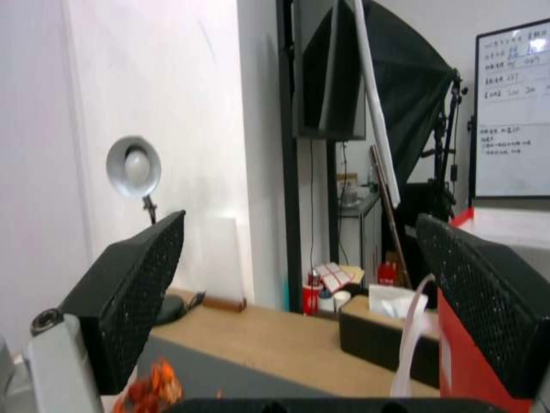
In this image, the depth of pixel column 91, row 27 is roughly 106.9 cm.
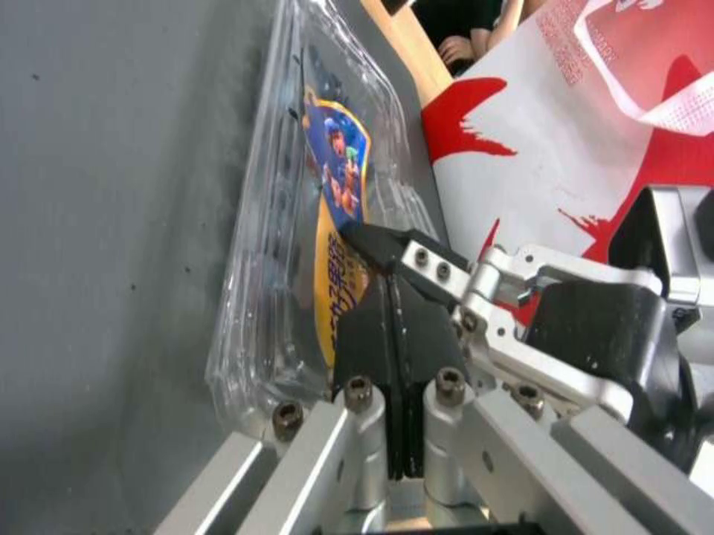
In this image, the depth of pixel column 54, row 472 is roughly 8.2 cm.
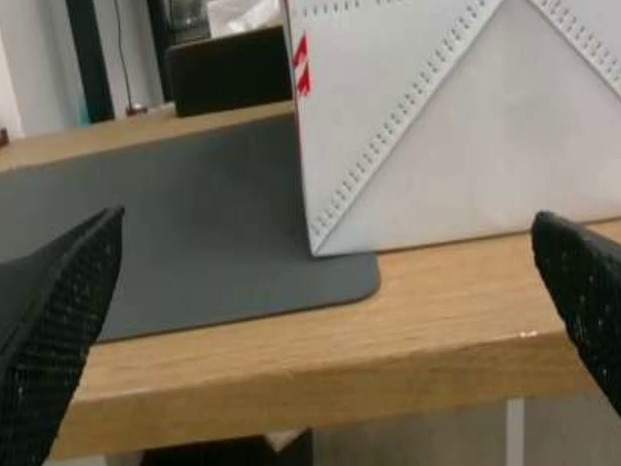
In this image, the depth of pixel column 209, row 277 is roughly 26.9 cm.
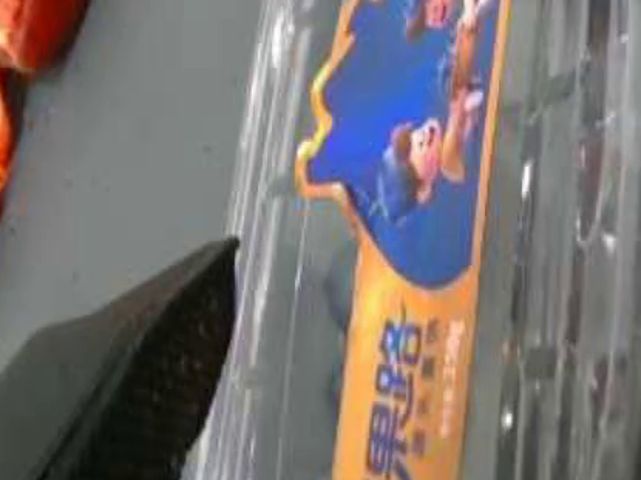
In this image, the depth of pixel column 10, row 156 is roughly 33.0 cm.
